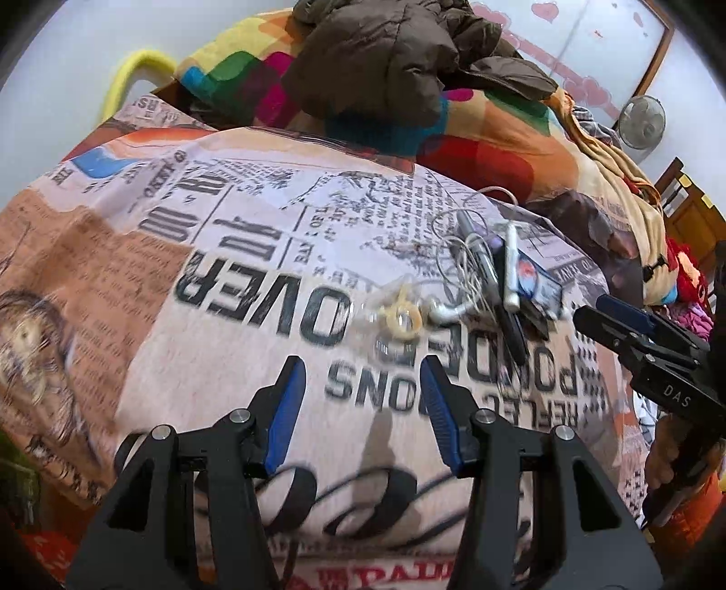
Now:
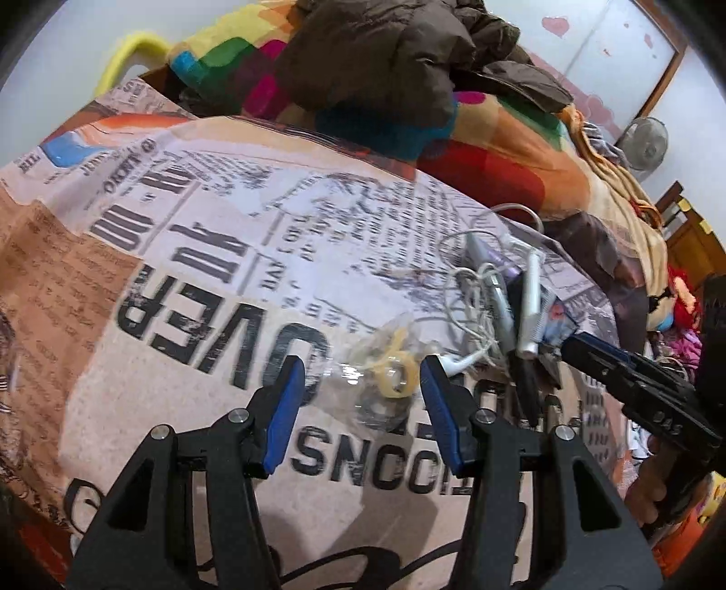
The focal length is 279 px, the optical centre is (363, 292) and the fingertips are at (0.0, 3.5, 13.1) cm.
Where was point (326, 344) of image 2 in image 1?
[349, 300]
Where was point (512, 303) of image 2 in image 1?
[497, 267]
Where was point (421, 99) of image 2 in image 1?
[413, 103]
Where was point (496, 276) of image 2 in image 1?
[483, 245]
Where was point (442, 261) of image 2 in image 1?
[438, 237]
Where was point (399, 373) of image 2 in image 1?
[406, 320]
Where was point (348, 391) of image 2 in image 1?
[367, 334]
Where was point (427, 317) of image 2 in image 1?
[427, 280]
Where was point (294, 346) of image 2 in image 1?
[324, 304]
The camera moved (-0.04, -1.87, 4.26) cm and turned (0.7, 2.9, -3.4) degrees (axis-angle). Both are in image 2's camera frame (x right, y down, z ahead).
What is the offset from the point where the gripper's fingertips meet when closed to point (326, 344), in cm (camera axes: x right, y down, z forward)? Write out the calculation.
In image 1: (349, 300)
Lens distortion: small
With the camera's turn undone = (349, 300) rotated by (-0.7, -2.9, 3.4) degrees = (334, 302)
Disparity in y = 302 − 344 = -42 px
Pixels from centre = 302 − 292 = 10 px
Depth = (focal length × move down − pixels from centre × move ahead) ÷ disparity = (279 × (-1.87) − 10 × 4.26) ÷ (-42) = (-521.73 − 42.6) ÷ (-42) = -564.33 ÷ (-42) = 13.4 cm
Right of the camera = (x − centre x) × depth ÷ focal length = (326 − 363) × 13.4 ÷ 279 = -1.8 cm
Down from the camera = (y − centre y) × depth ÷ focal length = (344 − 292) × 13.4 ÷ 279 = 2.5 cm
Offset = (right, down, depth) − fingertips = (-1.8, 2.5, 13.4) − (0.0, 3.5, 13.1) = (-1.8, -1.0, 0.3) cm
Between the fingers? maybe
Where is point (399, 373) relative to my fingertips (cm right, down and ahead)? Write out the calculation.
In image 1: (406, 320)
Lens distortion: small
With the camera's turn undone = (406, 320) rotated by (-0.7, -2.9, 3.4) degrees = (390, 325)
Disparity in y = 325 − 373 = -48 px
Pixels from centre = 325 − 292 = 33 px
Depth = (focal length × move down − pixels from centre × move ahead) ÷ disparity = (279 × (-1.87) − 33 × 4.26) ÷ (-48) = (-521.73 − 140.58) ÷ (-48) = -662.31 ÷ (-48) = 13.8 cm
Right of the camera ≈ 1.8 cm
Down from the camera ≈ 4.2 cm
Offset = (right, down, depth) − fingertips = (1.8, 4.2, 13.8) − (0.0, 3.5, 13.1) = (1.8, 0.7, 0.7) cm
Between the fingers? maybe
